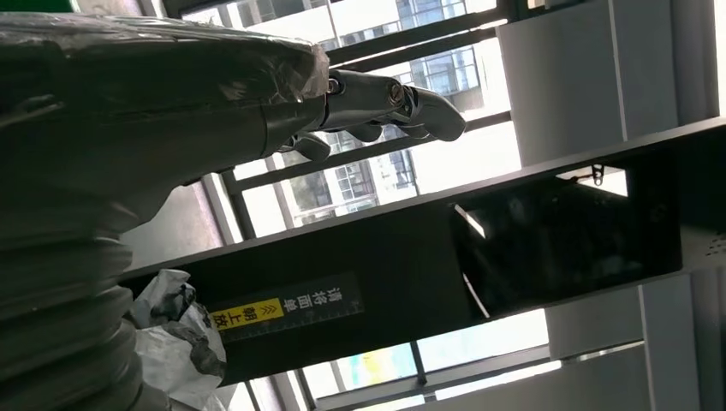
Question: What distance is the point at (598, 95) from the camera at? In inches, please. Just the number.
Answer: 96.5

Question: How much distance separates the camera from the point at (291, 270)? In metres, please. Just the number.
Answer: 0.392

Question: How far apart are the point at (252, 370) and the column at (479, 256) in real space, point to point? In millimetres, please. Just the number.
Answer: 284

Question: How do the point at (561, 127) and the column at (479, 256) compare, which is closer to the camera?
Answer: column at (479, 256)

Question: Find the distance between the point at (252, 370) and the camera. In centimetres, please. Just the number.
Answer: 41.9

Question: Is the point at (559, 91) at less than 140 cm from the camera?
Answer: No

